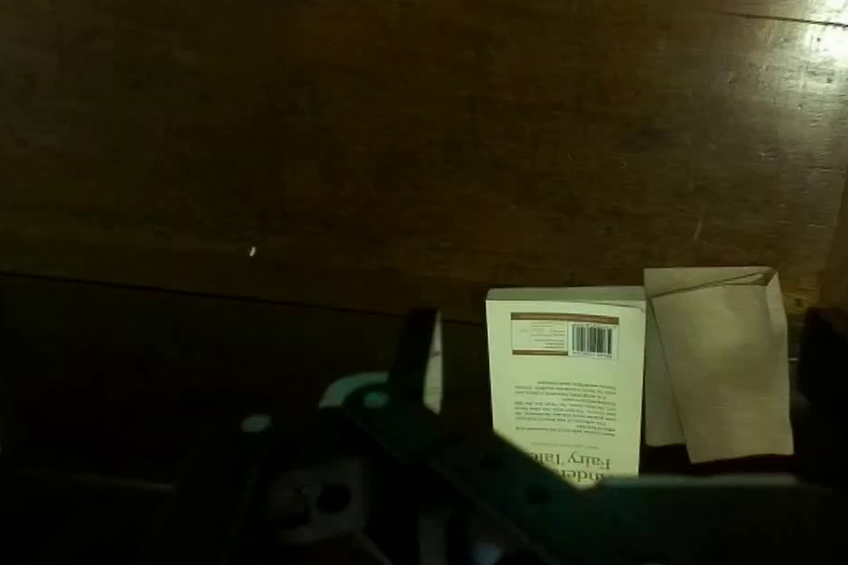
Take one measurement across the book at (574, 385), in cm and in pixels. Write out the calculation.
Physical size ~ 12.5 cm
Endpoints: (490, 385), (643, 385)
Size in pixels = 643 - 490 = 153 px
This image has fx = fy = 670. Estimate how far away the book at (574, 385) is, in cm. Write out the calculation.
Depth = focal length * physical size / size in pixels = 670 * 12.5 / 153 = 54.7 cm
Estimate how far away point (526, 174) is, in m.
0.52
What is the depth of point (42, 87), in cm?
54.6
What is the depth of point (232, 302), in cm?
59.9
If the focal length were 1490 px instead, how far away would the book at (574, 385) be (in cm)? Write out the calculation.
Depth = focal length * physical size / size in pixels = 1490 * 12.5 / 153 = 121.7 cm
